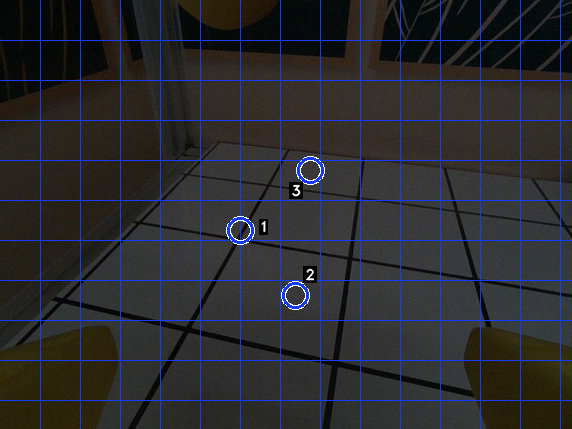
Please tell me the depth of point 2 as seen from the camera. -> 10.4 in.
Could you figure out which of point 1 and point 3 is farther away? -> Point 3.
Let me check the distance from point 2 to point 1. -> 3.7 in.
